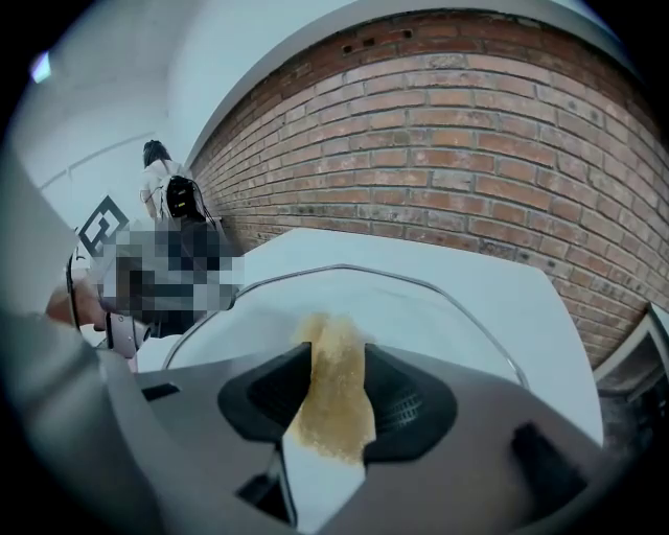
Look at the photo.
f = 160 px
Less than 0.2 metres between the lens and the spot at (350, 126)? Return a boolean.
False
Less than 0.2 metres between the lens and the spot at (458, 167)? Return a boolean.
False
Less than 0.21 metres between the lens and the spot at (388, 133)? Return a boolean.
False
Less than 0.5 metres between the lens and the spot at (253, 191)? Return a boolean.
False
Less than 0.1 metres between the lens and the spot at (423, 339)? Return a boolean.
False
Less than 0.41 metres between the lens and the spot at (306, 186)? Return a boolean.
False
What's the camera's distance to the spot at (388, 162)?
0.431 metres.
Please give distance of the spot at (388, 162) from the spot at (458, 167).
0.210 metres.
